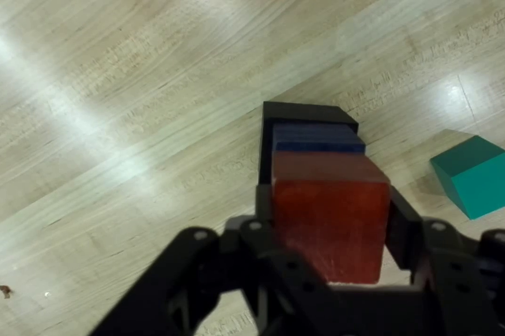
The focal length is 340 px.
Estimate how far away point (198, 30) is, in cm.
28.4
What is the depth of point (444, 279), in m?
0.089
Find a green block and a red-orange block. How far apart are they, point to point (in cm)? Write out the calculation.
Green block: pixel (473, 167), depth ≈ 26.9 cm
Red-orange block: pixel (331, 184), depth ≈ 14.4 cm
Difference across the image ≈ 13.5 cm
Depth difference = 26.9 - 14.4 = 12.5 cm
Straight-line distance = sqrt(difference across the image^2 + depth difference^2) = sqrt(13.5^2 + 12.5^2) = 18.4 cm
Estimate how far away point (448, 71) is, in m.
0.289
